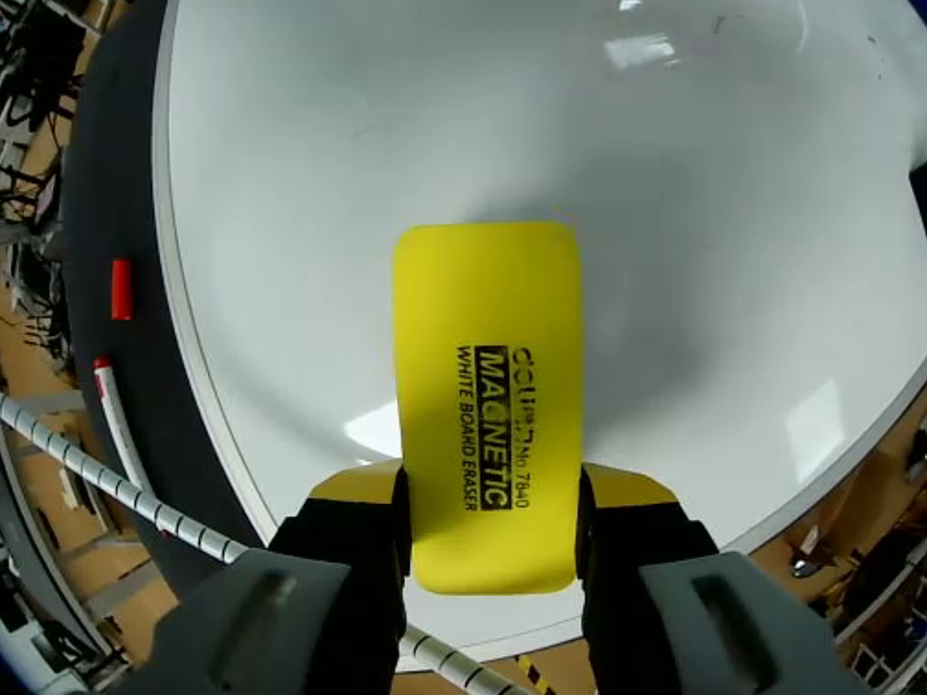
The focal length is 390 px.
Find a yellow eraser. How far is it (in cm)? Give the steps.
Pixel: (486, 291)
Opposite edges: (399, 410), (581, 406)
Apparent span = √((581 − 399)² + (410 − 406)²) = 182 px
Actual span ≈ 4.4 cm
Distance from the camera = focal length × actual span / apparent span = 390 × 4.4 / 182 = 9.4 cm
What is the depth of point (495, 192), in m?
0.156
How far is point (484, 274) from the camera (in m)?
0.091
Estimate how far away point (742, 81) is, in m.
0.154
